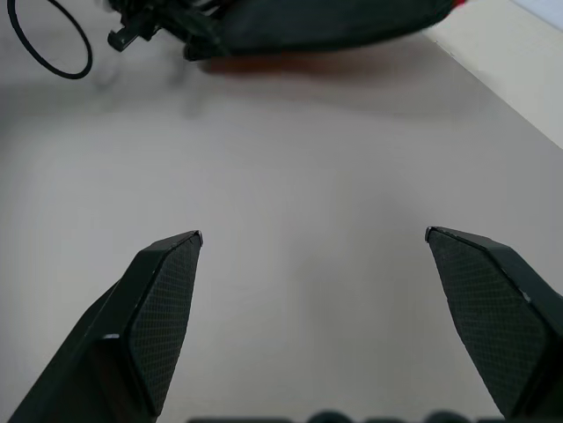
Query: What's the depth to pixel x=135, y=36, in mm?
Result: 291 mm
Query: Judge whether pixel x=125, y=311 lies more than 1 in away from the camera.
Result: yep
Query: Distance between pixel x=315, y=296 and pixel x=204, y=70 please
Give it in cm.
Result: 25.4 cm
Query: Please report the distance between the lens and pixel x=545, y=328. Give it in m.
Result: 0.060 m
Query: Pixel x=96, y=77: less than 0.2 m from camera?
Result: nope
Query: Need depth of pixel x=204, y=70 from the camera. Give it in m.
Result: 0.349 m
